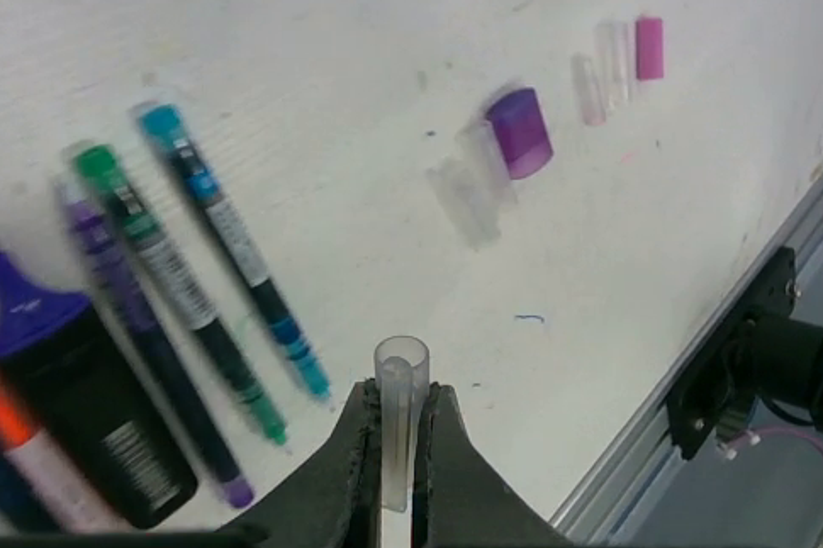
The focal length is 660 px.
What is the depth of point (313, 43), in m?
0.213
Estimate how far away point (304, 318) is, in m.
0.234
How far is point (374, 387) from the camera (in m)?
0.132
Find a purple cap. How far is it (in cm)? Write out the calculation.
Location: (518, 123)
Edge pixels: (507, 95), (537, 171)
Apparent size = sqrt((537 - 507)**2 + (171 - 95)**2) = 82 px
Real size ~ 3.5 cm
Depth = focal length * real size / apparent size = 660 * 3.5 / 82 = 28.2 cm
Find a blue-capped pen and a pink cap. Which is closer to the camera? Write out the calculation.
Blue-capped pen: pixel (160, 123), depth ~ 18.4 cm
Pink cap: pixel (650, 27), depth ~ 34.0 cm
Compare the depths: 18.4 < 34.0
Closer: blue-capped pen
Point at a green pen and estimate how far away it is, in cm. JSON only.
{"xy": [95, 163], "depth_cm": 17.3}
